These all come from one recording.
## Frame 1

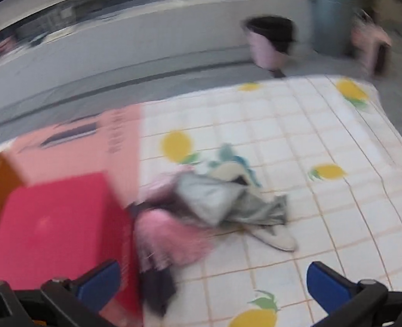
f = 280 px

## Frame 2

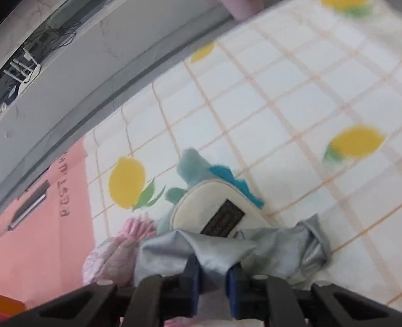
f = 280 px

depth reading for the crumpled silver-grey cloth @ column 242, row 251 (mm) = 121
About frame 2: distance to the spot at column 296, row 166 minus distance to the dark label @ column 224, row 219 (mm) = 35
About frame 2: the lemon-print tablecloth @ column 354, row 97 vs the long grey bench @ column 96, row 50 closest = lemon-print tablecloth
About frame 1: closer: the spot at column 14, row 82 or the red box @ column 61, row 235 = red box @ column 61, row 235
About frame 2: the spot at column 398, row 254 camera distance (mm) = 141
